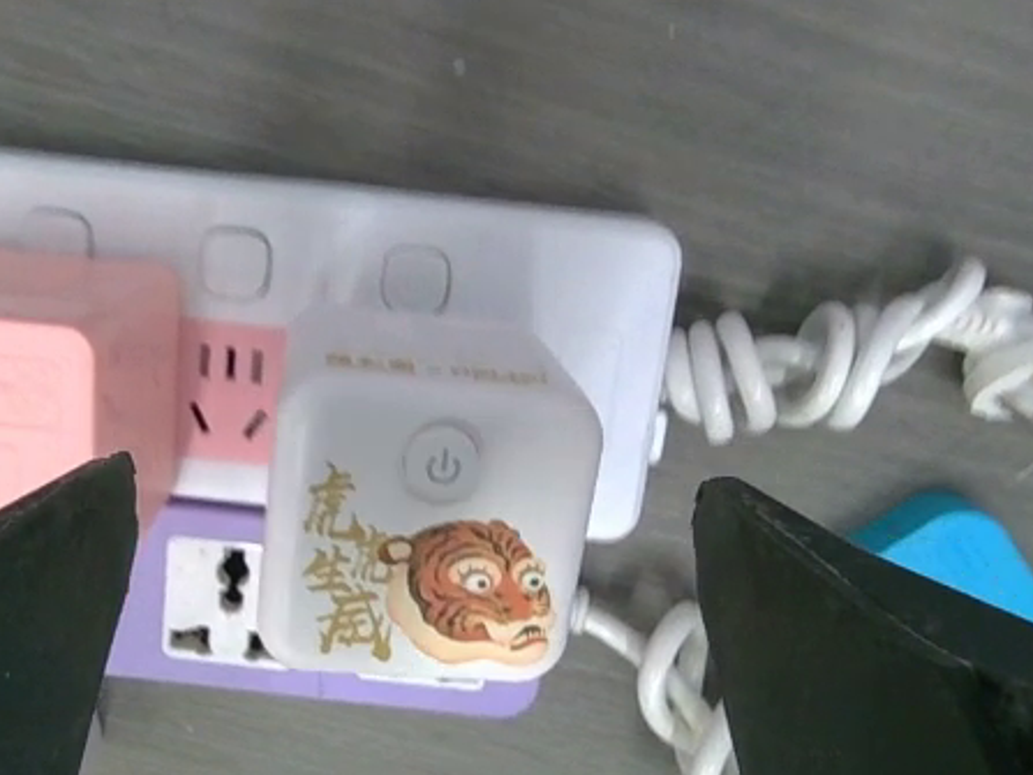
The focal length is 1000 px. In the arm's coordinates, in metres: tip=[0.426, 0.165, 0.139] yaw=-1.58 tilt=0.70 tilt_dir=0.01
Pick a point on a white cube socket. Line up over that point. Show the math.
White cube socket: pixel (435, 419)
Going straight down, the gripper lands at: (414, 453)
Error right in the image ≈ 0.004 m
Error up in the image ≈ 0.003 m
Image right, in the arm's axes = (cos(yaw), sin(yaw)) = (cos(-1.58), sin(-1.58)) = (-0.009, -1.000)
Image up, in the arm's axes = (-sin(yaw), cos(yaw)) = (1.000, -0.009)
Move = error right × image right + error up × image up = 0.004 × (-0.009, -1.000) + 0.003 × (1.000, -0.009) = (0.003, -0.004) m
Goal = tip + move = (0.426, 0.165) + (0.003, -0.004) = (0.429, 0.161) m
Distance to move = √(0.003² + (-0.004)²) = 0.005 m
Already lined up (within 0.02 m)? 0.005 < 0.02, so yes
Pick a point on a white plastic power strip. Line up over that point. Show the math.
White plastic power strip: pixel (278, 246)
Going straight down, the gripper lands at: (414, 453)
Error right in the image ≈ -0.033 m
Error up in the image ≈ 0.031 m
Image right, in the arm's axes = (cos(yaw), sin(yaw)) = (cos(-1.58), sin(-1.58)) = (-0.009, -1.000)
Image up, in the arm's axes = (-sin(yaw), cos(yaw)) = (1.000, -0.009)
Move = error right × image right + error up × image up = -0.033 × (-0.009, -1.000) + 0.031 × (1.000, -0.009) = (0.031, 0.033) m
Goal = tip + move = (0.426, 0.165) + (0.031, 0.033) = (0.457, 0.198) m
Distance to move = √(0.031² + 0.033²) = 0.045 m
Already lined up (within 0.02 m)? 0.045 ≥ 0.02, so no
